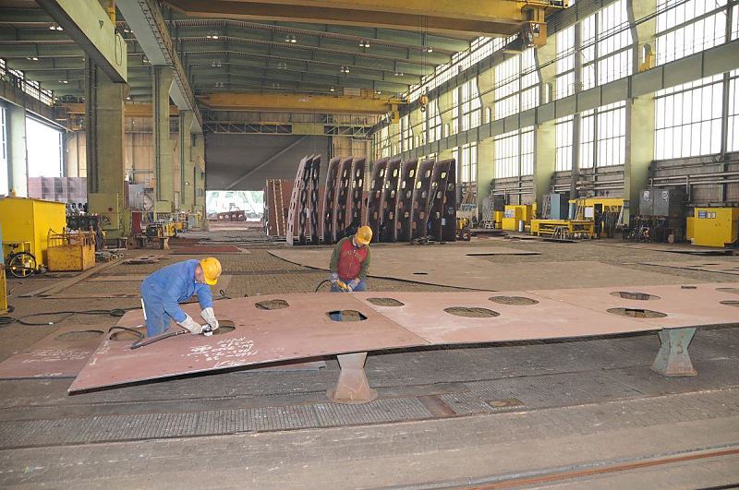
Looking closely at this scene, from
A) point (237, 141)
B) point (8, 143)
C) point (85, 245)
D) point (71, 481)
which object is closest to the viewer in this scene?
point (71, 481)

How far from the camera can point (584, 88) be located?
23.8m

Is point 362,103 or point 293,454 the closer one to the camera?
point 293,454

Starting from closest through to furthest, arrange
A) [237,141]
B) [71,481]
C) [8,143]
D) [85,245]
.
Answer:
[71,481]
[85,245]
[8,143]
[237,141]

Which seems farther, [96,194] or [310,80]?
[310,80]

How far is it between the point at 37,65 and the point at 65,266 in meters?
22.5

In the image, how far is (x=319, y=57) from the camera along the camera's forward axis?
94.2ft

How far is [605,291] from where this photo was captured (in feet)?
19.1

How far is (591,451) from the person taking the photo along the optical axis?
9.95 feet

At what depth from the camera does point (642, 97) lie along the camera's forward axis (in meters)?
20.4

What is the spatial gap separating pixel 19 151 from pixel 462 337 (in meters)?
33.2

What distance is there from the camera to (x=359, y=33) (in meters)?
25.1

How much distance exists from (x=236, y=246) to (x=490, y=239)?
9.94 meters

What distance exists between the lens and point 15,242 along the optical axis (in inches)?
391

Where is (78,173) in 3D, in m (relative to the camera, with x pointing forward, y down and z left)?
(40.44, -5.35, 21.92)

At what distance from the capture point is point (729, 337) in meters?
5.75

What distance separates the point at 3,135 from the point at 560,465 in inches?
1339

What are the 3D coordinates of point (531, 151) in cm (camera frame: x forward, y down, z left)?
(2748, -477, -829)

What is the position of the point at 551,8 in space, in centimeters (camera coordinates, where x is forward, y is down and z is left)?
(2105, -926, -714)

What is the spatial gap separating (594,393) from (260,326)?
260 centimetres

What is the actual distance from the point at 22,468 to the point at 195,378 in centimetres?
165

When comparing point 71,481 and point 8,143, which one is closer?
point 71,481

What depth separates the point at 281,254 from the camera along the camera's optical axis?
1428cm
